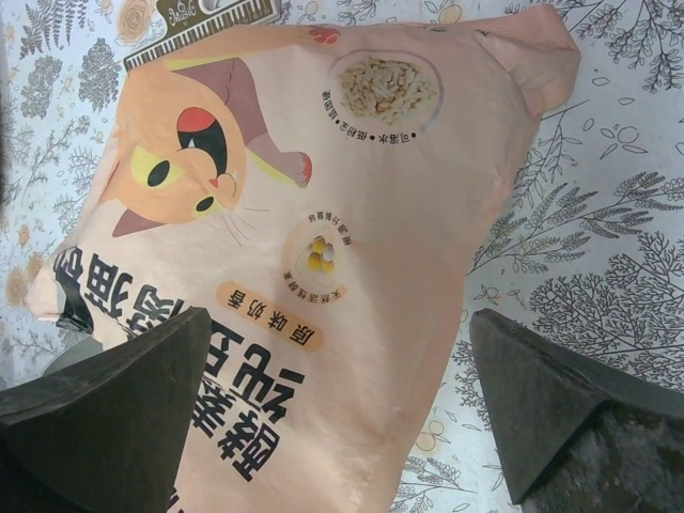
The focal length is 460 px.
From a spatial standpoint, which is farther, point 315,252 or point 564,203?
point 564,203

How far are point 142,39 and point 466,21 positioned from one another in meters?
0.268

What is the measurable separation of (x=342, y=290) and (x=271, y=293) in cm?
3.0

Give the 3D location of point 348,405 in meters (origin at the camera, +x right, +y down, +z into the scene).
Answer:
(0.003, 0.056, 0.173)

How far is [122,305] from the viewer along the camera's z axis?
0.674 feet

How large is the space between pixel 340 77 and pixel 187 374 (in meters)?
0.136

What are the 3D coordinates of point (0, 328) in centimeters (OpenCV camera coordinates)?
(-35.6, 7.5, 47.6)

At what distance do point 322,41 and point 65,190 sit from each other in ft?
1.079

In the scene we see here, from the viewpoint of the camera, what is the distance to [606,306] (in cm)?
21.7

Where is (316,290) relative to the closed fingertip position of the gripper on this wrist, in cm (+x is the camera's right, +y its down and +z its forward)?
(-0.9, -0.7, 3.5)

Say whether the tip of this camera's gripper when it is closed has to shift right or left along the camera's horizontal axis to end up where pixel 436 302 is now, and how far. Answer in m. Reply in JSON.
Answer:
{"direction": "right", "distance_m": 0.038}

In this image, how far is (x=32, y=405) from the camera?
71 millimetres

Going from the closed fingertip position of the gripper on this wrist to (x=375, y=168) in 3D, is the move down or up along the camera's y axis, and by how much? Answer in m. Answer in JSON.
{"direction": "up", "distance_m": 0.056}

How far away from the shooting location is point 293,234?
0.626 feet

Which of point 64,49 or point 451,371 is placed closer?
point 451,371

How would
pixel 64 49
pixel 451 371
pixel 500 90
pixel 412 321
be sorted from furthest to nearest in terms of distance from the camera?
pixel 64 49
pixel 451 371
pixel 500 90
pixel 412 321

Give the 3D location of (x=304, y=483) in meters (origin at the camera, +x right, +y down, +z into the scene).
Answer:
(-0.014, 0.085, 0.172)

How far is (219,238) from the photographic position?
0.654 feet

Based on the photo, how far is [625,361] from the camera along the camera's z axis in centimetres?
21.3

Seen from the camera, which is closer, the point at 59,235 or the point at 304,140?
the point at 304,140

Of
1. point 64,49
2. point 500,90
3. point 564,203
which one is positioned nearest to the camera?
point 500,90

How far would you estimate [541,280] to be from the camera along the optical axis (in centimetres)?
23.2

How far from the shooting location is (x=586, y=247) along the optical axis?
22.2cm

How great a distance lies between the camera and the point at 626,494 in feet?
0.225

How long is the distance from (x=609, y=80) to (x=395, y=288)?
147 millimetres

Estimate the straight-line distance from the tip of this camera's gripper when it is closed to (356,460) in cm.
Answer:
5.7

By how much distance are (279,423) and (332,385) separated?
0.026m
